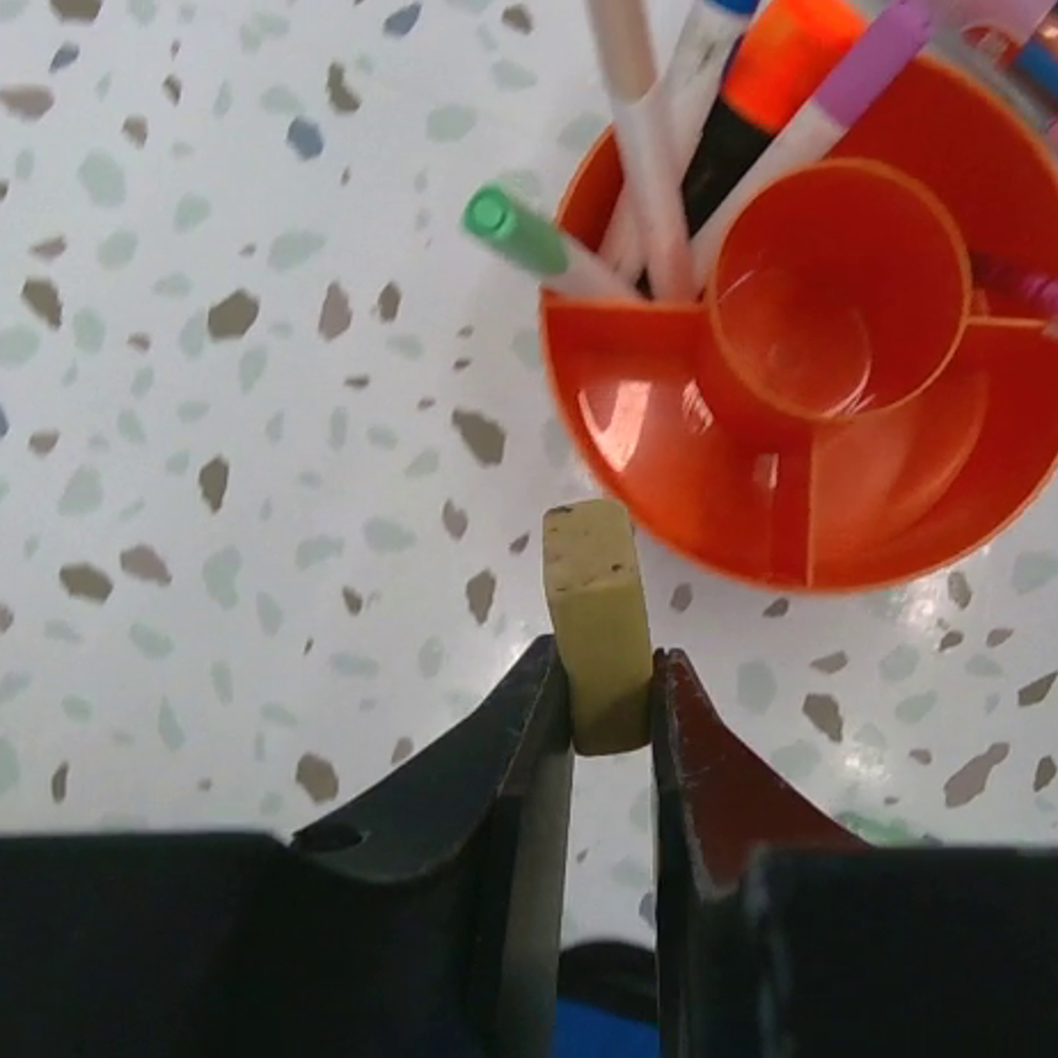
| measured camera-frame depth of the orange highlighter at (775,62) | 22.3 cm |
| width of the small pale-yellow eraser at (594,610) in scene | 1.3 cm |
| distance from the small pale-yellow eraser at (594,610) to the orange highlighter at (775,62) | 16.5 cm |
